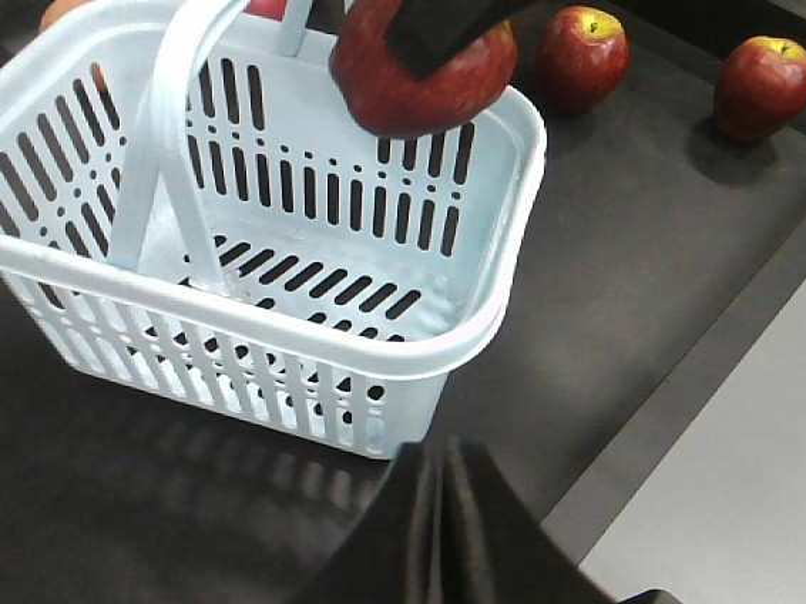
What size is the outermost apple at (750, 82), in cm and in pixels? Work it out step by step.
Actual size ≈ 7.2 cm
Edges: (721, 68), (800, 108)
Apparent size = √((800 − 721)² + (108 − 68)²) = 89 px
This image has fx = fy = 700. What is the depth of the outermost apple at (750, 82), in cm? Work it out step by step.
Depth = focal length × actual size ÷ apparent size = 700 × 7.2 ÷ 89 = 56.6 cm
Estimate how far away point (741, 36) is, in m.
0.688
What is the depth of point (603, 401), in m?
0.453
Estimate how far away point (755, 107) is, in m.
0.588
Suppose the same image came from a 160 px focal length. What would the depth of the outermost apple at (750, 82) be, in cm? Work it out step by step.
Depth = focal length × actual size ÷ apparent size = 160 × 7.2 ÷ 89 = 12.9 cm
